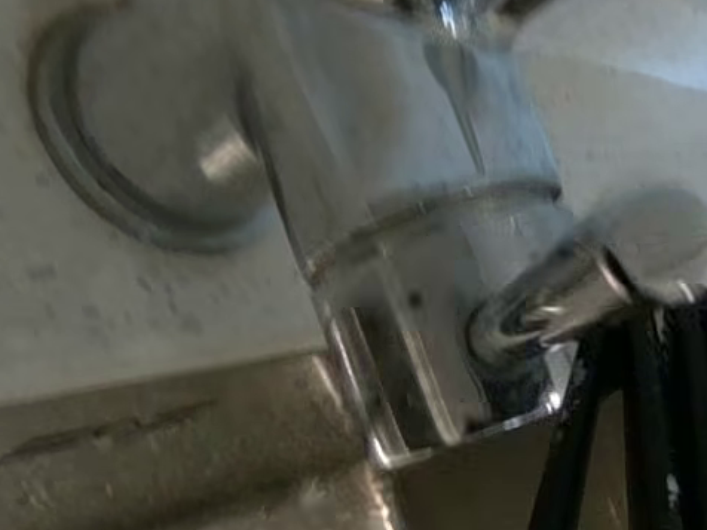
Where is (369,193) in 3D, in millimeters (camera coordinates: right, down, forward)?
(3, -11, 162)

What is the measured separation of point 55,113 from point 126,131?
1.5 centimetres

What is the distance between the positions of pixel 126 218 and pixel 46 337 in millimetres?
30

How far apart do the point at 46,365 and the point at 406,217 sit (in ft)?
0.27

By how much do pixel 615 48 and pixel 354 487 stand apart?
0.822 feet

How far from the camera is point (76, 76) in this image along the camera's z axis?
21.3 cm

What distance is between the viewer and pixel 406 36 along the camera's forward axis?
165 millimetres

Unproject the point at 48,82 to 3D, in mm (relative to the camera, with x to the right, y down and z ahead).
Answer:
(-58, -35, 214)

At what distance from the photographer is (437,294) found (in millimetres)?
158

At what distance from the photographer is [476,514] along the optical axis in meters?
0.47

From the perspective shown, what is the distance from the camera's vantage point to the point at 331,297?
171mm

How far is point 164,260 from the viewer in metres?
0.22

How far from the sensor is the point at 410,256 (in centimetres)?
16.0

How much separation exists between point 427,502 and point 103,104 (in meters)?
0.33

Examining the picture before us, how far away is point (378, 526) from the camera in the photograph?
499 mm

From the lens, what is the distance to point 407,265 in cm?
16.0

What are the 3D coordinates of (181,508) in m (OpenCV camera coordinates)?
(-0.071, 0.105, 0.437)
